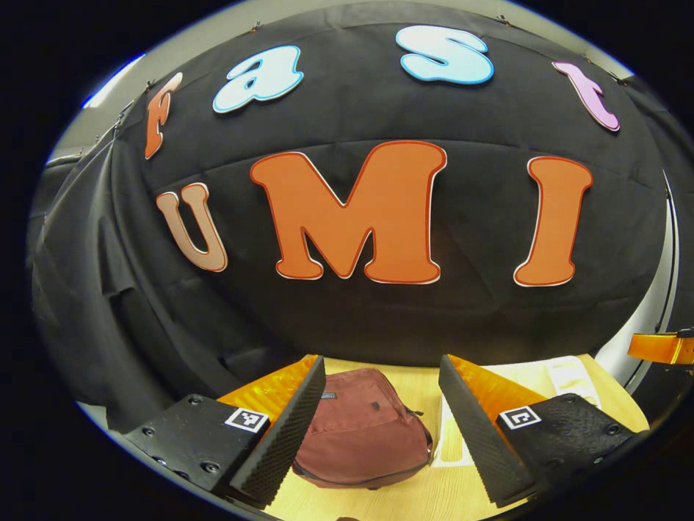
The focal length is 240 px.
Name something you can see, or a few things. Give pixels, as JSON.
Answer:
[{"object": "pale wooden table", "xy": [420, 503]}, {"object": "bookshelf", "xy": [570, 374]}, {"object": "schoolbag", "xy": [361, 426]}]

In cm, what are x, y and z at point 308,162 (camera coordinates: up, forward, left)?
(16.0, 30.8, 5.9)

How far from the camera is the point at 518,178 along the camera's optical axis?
237 millimetres

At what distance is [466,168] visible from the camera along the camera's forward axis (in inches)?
10.06

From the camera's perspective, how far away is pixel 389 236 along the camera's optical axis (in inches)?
13.20

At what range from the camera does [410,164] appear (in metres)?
0.271

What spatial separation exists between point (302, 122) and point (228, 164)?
162 mm

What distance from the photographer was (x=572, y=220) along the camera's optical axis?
225 millimetres

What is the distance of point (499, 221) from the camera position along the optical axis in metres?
0.276

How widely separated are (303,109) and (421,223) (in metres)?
0.258

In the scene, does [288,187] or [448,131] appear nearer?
[448,131]

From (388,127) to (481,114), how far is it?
0.128 meters

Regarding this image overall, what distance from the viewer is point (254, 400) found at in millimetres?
86

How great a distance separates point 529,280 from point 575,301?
0.467ft

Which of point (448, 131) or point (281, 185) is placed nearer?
point (448, 131)

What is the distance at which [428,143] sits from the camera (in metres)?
0.249

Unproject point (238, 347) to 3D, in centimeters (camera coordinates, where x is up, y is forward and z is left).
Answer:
(-29.6, 62.5, 34.2)
